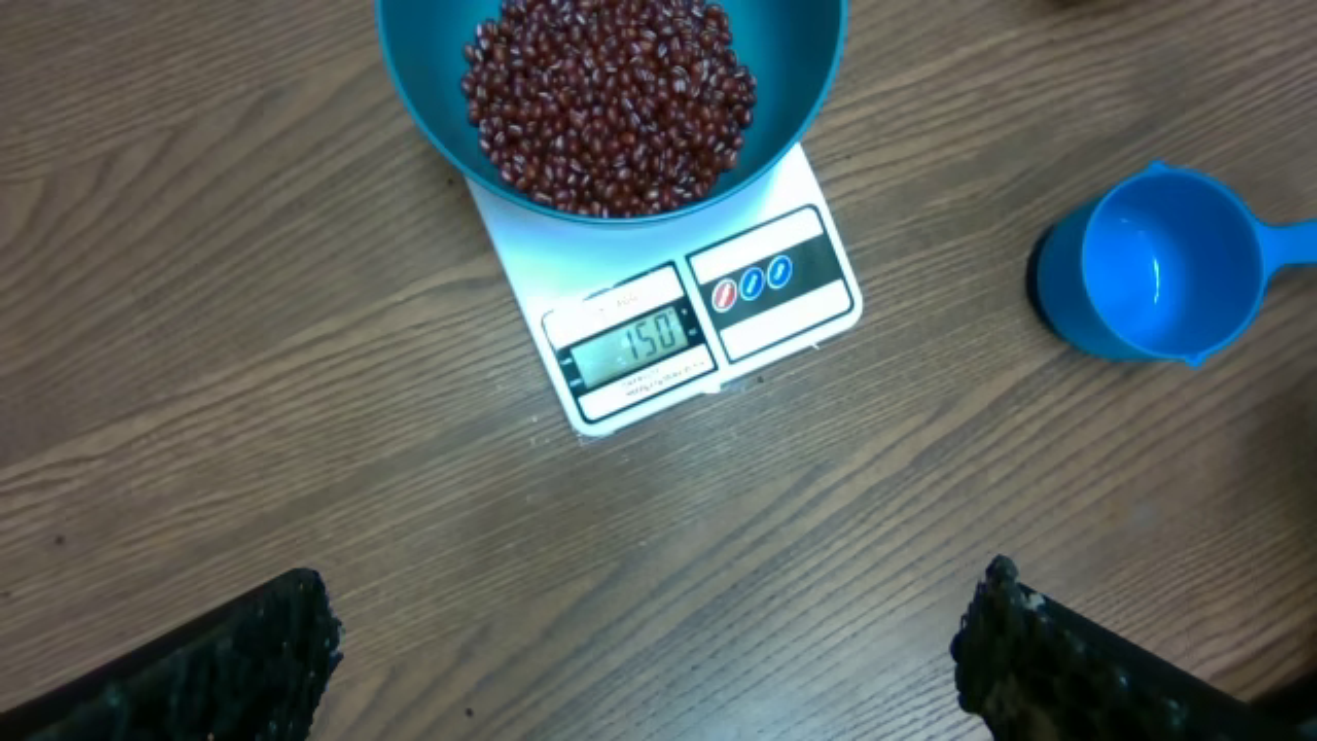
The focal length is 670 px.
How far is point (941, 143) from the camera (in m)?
0.348
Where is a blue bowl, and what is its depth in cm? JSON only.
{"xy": [789, 31], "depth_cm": 27.9}
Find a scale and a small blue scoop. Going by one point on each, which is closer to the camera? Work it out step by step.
Scale: pixel (673, 301), depth ~ 31.5 cm
Small blue scoop: pixel (1159, 260), depth ~ 34.7 cm
Compare the depths: 31.5 < 34.7
Closer to the camera: scale
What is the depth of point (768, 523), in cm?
33.2
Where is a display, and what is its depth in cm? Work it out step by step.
Position in the image: (647, 338)
Opposite edges: (579, 369), (681, 325)
Apparent size = sqrt((681 - 579)**2 + (369 - 325)**2) = 111 px
Physical size ~ 5.2 cm
Depth = focal length * physical size / apparent size = 670 * 5.2 / 111 = 31.4 cm
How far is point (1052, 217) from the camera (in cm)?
34.9
